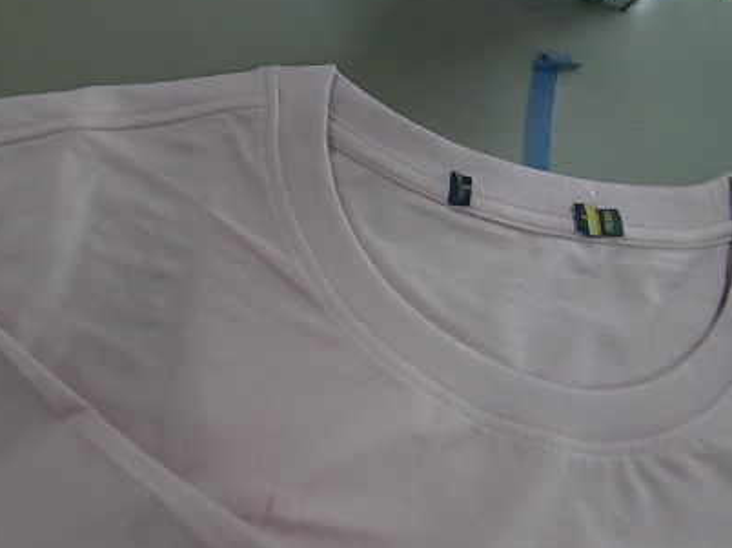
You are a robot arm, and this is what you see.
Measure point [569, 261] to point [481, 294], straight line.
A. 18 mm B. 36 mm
B
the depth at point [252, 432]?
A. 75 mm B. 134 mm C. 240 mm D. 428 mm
C
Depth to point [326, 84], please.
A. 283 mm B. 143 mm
A
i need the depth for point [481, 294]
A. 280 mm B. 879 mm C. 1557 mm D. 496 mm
A
